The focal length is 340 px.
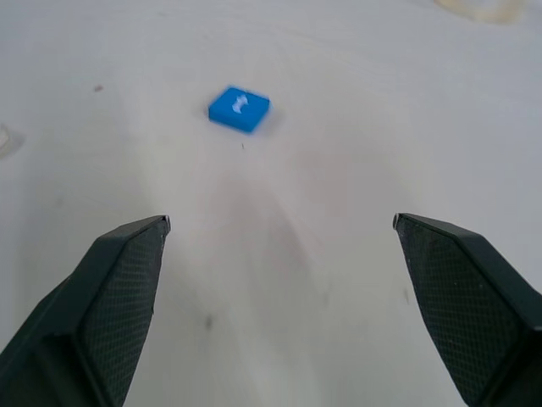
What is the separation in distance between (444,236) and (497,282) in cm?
1.7

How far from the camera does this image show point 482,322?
0.065m

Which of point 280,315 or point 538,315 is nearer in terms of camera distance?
point 538,315

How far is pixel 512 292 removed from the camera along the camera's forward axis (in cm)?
6.1

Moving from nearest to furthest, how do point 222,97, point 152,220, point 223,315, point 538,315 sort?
point 538,315, point 152,220, point 223,315, point 222,97

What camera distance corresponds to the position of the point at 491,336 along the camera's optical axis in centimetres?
6.3

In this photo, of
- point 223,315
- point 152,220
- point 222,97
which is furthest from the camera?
point 222,97

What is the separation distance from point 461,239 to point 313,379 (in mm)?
83

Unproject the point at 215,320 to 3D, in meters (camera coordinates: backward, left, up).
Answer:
(-0.139, 0.021, -0.049)

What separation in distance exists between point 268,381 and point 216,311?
3.5cm

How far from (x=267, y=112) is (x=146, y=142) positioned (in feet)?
0.261

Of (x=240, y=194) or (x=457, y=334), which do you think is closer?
(x=457, y=334)

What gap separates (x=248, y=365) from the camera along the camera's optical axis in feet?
0.422

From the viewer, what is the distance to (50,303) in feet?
0.199

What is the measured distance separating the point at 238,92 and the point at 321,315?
15.4 centimetres

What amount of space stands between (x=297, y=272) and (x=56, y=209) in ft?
0.398

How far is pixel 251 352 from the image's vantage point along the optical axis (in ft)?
0.433

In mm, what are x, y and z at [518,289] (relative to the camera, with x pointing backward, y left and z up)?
(-62, -47, -16)

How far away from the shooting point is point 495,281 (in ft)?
0.206

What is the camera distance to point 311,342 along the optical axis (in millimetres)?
136

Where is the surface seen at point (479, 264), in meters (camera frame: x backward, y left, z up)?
(-0.067, -0.043, -0.012)

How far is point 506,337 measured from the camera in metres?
0.060
